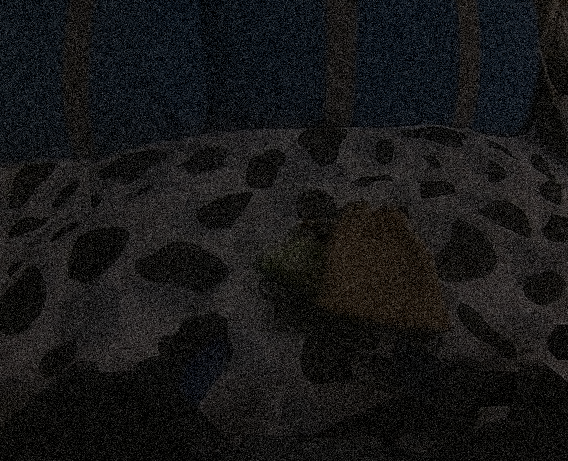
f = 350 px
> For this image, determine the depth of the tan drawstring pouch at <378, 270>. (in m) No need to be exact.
0.25 m
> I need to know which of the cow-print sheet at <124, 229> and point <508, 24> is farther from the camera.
point <508, 24>
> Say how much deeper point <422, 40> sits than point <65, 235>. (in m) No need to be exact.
0.12 m
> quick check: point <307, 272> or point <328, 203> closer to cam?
point <307, 272>
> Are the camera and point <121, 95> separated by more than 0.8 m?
no
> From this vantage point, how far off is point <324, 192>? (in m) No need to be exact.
0.40 m
